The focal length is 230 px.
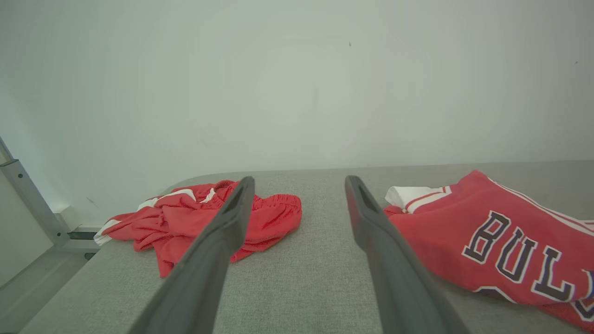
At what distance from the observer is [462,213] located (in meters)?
0.225

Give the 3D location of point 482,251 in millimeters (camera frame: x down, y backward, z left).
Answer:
(72, -211, -177)

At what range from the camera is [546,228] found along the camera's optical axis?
199 millimetres

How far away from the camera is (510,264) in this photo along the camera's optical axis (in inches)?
7.92

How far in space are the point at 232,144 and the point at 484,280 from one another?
605 millimetres

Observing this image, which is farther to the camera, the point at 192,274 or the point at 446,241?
the point at 446,241

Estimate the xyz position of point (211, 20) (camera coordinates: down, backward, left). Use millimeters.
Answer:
(-372, -525, 205)

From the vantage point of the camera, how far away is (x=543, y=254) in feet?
0.635

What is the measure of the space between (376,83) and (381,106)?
2.41 inches

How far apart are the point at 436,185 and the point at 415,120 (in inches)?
11.24

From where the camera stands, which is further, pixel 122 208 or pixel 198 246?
pixel 122 208

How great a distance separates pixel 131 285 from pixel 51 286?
30.59 inches

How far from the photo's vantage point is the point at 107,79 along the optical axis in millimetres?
590

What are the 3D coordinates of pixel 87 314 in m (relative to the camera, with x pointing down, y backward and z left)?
(0.148, -0.228, 0.227)

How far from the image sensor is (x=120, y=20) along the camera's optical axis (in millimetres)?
532

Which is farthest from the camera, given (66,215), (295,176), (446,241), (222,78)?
(66,215)

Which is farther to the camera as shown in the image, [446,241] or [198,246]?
[446,241]

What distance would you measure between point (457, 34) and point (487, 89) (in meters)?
0.162

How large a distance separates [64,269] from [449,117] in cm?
131.8

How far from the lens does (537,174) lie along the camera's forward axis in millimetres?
395

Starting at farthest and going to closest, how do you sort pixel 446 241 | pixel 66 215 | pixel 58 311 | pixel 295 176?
pixel 66 215, pixel 295 176, pixel 58 311, pixel 446 241

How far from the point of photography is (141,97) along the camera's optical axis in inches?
23.85

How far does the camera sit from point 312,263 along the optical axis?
26.0 cm
